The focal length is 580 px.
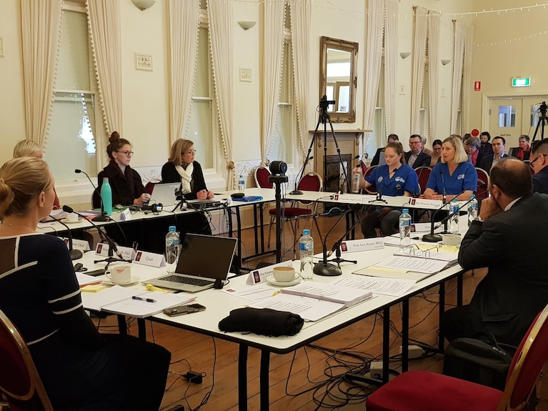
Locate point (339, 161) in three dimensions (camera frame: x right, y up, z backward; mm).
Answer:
(1061, 714, -9320)

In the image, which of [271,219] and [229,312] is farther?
[271,219]

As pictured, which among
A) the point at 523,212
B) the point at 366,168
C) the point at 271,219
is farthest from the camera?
the point at 366,168

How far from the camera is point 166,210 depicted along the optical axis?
471cm

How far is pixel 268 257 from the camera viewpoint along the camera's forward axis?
594 cm

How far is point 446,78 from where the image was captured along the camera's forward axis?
497 inches

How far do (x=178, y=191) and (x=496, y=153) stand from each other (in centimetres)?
570

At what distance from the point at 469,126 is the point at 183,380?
39.4ft

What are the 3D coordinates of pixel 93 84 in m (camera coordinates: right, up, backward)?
(-1.84, 1.23, -5.91)

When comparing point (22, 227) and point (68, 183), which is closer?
point (22, 227)

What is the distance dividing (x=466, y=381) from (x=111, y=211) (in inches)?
124

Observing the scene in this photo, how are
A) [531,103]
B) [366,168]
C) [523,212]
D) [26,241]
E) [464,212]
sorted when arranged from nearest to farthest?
[26,241]
[523,212]
[464,212]
[366,168]
[531,103]

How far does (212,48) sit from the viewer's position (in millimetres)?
7012

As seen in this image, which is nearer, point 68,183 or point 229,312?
point 229,312

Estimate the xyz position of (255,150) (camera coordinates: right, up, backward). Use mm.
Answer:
(-252, 745, -7828)

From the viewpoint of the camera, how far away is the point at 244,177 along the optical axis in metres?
7.66

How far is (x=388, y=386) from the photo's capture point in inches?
77.0

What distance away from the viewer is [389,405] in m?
1.84

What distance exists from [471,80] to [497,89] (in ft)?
2.16

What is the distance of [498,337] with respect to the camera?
236 cm

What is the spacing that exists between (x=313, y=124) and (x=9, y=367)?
7528 millimetres

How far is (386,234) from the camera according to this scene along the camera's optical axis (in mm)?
5242

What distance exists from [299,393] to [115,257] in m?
1.18
